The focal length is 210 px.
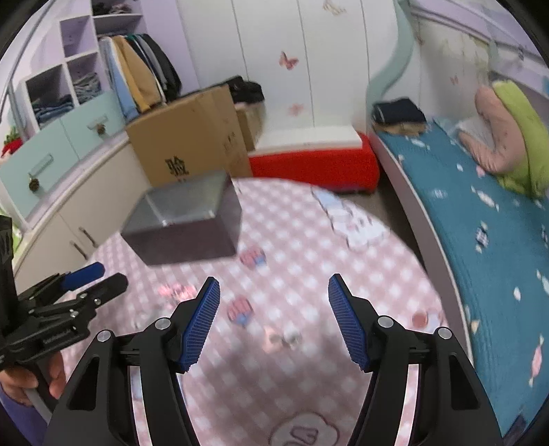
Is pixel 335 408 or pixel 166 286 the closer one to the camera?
pixel 335 408

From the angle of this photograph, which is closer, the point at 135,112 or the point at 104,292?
the point at 104,292

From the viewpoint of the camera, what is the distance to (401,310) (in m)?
0.167

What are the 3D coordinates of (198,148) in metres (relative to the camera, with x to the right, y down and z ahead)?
(-0.317, -0.313, 0.827)

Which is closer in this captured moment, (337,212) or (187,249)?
(187,249)

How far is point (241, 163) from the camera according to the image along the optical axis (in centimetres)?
108.0

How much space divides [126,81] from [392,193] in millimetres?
1770

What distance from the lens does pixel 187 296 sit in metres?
0.219

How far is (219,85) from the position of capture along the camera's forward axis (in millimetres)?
1055

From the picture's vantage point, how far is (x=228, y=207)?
0.817 feet

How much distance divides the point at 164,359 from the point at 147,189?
3.755ft

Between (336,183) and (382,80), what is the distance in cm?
80.2

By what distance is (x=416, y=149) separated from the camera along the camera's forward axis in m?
0.916

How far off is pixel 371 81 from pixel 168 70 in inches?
51.58

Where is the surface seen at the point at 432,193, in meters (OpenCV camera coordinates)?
(0.619, -0.121, 0.672)

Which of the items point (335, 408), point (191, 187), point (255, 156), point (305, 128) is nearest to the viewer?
point (335, 408)

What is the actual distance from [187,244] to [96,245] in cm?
76.2

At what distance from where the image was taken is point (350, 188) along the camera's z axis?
131.4 cm

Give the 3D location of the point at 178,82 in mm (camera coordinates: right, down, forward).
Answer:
(-636, -950, 1113)

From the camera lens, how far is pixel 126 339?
0.063 meters

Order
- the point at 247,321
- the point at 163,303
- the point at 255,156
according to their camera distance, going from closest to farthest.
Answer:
the point at 247,321 < the point at 163,303 < the point at 255,156

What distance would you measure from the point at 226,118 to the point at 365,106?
974mm

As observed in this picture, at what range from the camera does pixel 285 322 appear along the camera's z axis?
185mm
